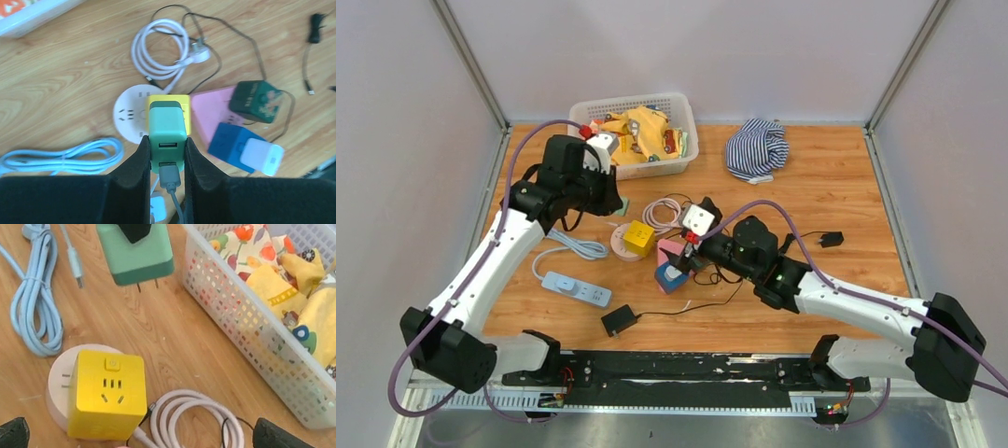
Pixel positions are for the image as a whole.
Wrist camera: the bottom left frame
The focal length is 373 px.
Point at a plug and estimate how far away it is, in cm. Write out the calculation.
Position in the image: (135, 253)
Edges: (103, 249), (169, 234)
Apparent size = sqrt((169 - 103)^2 + (249 - 234)^2) = 68 px
Real size: about 3.9 cm
Distance = focal length * real size / apparent size = 373 * 3.9 / 68 = 21.4 cm
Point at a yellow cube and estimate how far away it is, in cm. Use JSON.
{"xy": [107, 394], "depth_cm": 30.6}
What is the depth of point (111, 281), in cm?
50.0
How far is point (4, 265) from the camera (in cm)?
45.5
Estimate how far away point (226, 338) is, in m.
0.514
